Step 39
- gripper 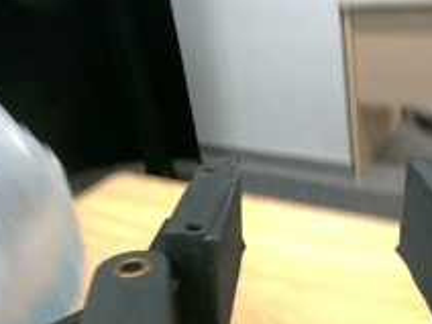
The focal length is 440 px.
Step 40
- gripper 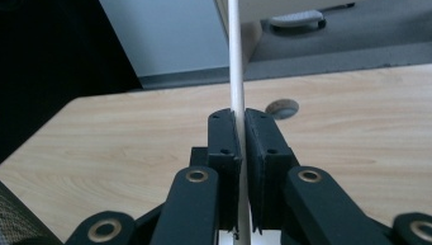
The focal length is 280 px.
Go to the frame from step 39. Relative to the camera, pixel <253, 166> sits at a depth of two hundred centimetres.
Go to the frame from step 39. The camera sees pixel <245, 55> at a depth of one hundred seventy-six centimetres.
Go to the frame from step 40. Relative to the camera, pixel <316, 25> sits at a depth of one hundred ninety-two centimetres.
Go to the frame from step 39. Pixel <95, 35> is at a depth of one hundred seventy-one centimetres.
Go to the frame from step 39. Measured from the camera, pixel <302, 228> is fifty-four centimetres away.
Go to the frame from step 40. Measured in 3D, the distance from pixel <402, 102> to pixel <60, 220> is forty-eight centimetres.
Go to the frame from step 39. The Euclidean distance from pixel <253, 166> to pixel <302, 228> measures one hundred forty-six centimetres.
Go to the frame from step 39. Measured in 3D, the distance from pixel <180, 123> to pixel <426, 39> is ninety-six centimetres.
